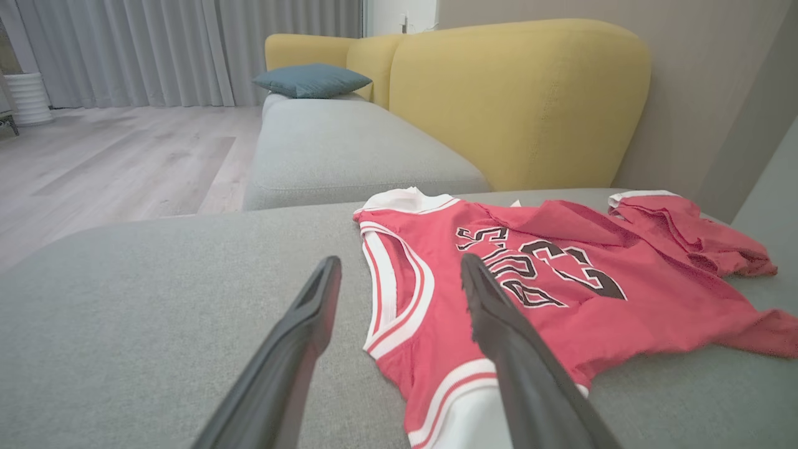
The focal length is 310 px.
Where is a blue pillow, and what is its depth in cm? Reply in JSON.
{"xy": [312, 80], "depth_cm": 152.8}
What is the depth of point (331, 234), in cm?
36.5
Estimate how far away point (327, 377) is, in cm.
20.7
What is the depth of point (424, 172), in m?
0.688
